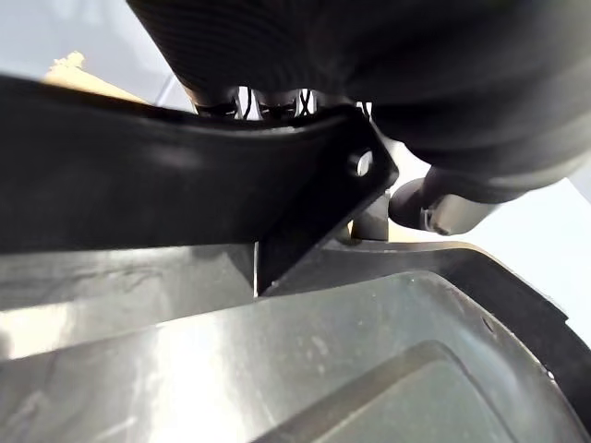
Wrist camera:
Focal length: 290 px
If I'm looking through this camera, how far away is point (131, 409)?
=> About 104 mm.
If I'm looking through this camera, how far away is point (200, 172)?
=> About 95 mm.
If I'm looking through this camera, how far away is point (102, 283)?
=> About 113 mm.
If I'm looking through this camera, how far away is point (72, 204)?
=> About 89 mm.
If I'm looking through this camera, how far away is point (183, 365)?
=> About 114 mm.
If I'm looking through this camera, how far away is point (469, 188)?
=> About 80 mm.
